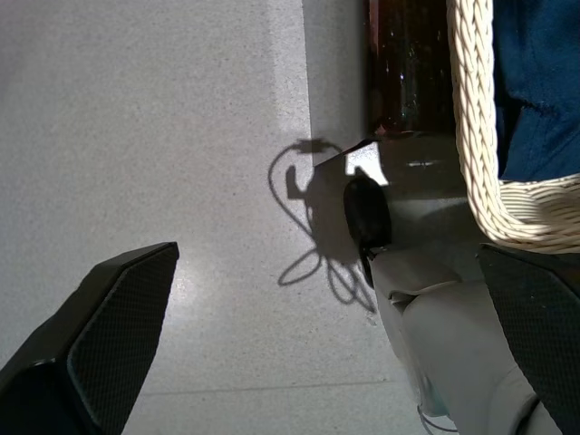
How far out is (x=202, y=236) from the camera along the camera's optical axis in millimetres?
607

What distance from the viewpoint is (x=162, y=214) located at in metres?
0.614

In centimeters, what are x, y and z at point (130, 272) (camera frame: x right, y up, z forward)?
(-3.7, -1.2, 8.3)

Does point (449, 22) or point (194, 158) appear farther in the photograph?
point (194, 158)

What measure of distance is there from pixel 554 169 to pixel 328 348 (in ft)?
1.512

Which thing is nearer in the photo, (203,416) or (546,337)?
(546,337)

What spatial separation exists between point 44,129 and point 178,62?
0.285 metres

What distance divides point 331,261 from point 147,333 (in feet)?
1.644

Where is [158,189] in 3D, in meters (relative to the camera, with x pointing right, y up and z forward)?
(-0.223, 0.054, 0.611)

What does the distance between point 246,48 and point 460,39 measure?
426 millimetres

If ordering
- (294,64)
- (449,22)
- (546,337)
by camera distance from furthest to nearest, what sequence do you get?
(294,64), (449,22), (546,337)

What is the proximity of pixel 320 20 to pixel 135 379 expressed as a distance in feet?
1.793

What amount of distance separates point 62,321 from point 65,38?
0.726m

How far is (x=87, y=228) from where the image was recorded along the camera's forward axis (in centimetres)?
64.4

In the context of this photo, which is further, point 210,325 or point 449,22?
point 210,325

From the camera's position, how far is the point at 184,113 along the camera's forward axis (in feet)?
1.926

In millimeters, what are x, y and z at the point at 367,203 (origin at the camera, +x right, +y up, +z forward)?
(121, 27, 542)

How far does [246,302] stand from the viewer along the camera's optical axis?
1.995ft

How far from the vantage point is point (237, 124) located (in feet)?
1.880

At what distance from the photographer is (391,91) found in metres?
0.253

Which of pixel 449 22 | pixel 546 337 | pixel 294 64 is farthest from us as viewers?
pixel 294 64

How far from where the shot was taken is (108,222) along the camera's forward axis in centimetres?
63.5

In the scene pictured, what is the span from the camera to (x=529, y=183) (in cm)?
23.1
